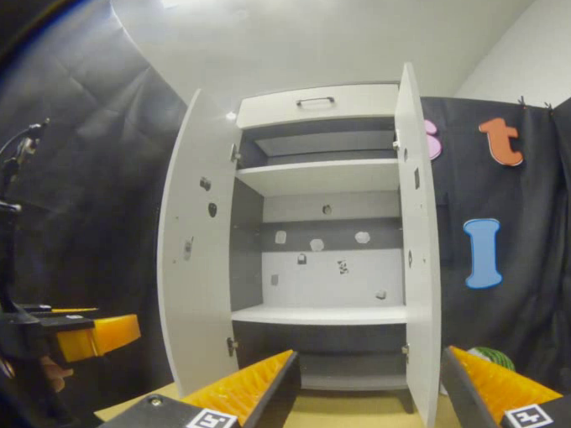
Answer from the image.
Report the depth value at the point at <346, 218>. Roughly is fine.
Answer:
roughly 93 cm
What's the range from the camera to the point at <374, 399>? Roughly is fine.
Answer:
roughly 59 cm
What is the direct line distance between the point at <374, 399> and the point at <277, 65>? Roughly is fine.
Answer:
roughly 243 cm
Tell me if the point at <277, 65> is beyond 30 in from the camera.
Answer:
yes
